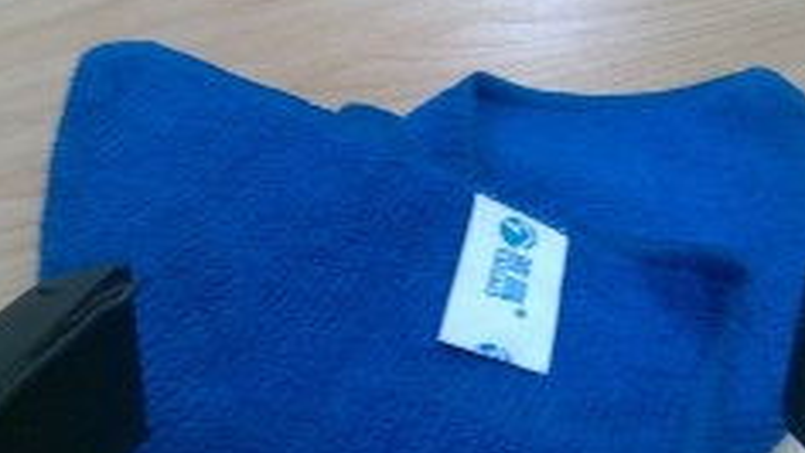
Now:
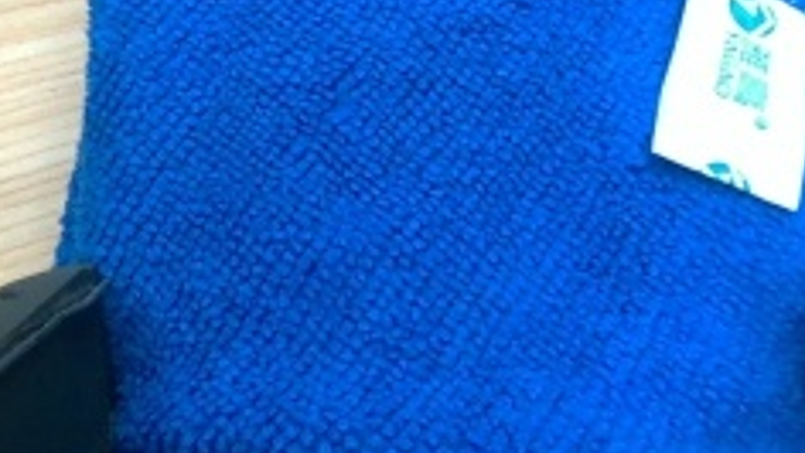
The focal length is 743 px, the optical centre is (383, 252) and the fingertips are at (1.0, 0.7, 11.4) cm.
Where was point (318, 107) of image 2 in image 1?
[205, 298]
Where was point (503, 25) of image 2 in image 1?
[335, 254]
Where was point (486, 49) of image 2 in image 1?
[323, 270]
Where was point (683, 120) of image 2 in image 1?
[462, 315]
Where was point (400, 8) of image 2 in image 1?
[266, 239]
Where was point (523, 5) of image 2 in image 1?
[350, 240]
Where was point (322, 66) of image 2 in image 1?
[209, 273]
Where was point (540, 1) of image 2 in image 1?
[362, 237]
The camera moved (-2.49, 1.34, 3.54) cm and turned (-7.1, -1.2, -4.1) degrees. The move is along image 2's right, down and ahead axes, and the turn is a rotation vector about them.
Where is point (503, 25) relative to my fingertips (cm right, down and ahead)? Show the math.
Same point in image 1: (335, 254)
Lens distortion: small
Corrected for the turn = (335, 254) rotated by (7.1, 1.2, 4.1) degrees = (354, 159)
Disparity in x = 354 - 503 = -149 px
Pixels from centre = 354 - 383 = -29 px
Depth = (focal length × move right - pixels from centre × move ahead) / disparity = (743 × (-2.49) - (-29) × 3.54) / (-149) = (-1850.07 - (-102.66)) / (-149) = -1747.41 / (-149) = 11.7 cm
Right of the camera = (x - centre x) × depth / focal length = (503 - 383) × 11.7 / 743 = 1.9 cm
Down from the camera = (y - centre y) × depth / focal length = (25 - 252) × 11.7 / 743 = -3.6 cm
Offset = (right, down, depth) - fingertips = (1.9, -3.6, 11.7) - (1.0, 0.7, 11.4) = (0.9, -4.3, 0.3) cm
If I closed now, would that point be between the fingertips? no
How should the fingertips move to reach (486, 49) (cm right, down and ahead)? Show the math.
Same point in image 1: (323, 270)
Lens distortion: small
Corrected for the turn = (323, 270) rotated by (7.1, 1.2, 4.1) degrees = (341, 174)
Disparity in x = 341 - 486 = -145 px
Pixels from centre = 341 - 383 = -42 px
Depth = (focal length × move right - pixels from centre × move ahead) / disparity = (743 × (-2.49) - (-42) × 3.54) / (-145) = (-1850.07 - (-148.68)) / (-145) = -1701.39 / (-145) = 11.7 cm
Right of the camera = (x - centre x) × depth / focal length = (486 - 383) × 11.7 / 743 = 1.6 cm
Down from the camera = (y - centre y) × depth / focal length = (49 - 252) × 11.7 / 743 = -3.2 cm
Offset = (right, down, depth) - fingertips = (1.6, -3.2, 11.7) - (1.0, 0.7, 11.4) = (0.6, -3.9, 0.3) cm
If I closed now, would that point be between the fingertips? no
